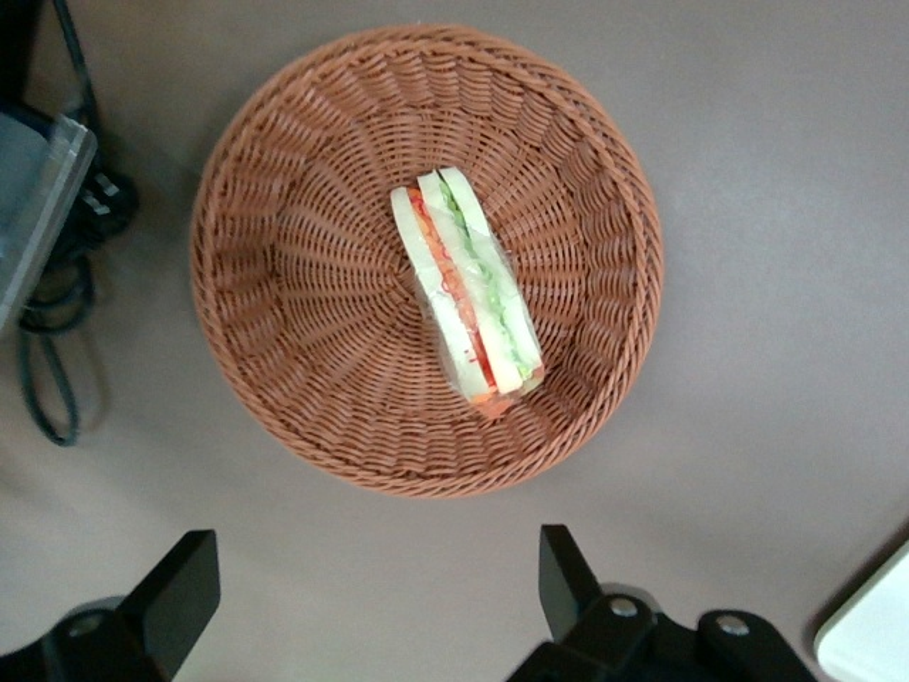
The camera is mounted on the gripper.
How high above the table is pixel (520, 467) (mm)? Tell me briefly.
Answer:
It's 57mm up.
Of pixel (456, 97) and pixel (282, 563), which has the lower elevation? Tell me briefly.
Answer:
Pixel (282, 563) is lower.
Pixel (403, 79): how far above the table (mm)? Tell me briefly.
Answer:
It's 38mm up.
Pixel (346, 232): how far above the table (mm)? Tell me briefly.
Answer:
It's 17mm up.
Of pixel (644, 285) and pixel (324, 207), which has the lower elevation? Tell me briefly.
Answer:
Pixel (324, 207) is lower.
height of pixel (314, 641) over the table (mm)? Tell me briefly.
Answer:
Its height is 0mm.
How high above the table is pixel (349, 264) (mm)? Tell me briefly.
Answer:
It's 16mm up.
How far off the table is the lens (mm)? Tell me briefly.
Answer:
It's 388mm up.
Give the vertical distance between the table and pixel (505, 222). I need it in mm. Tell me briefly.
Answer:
It's 16mm up.
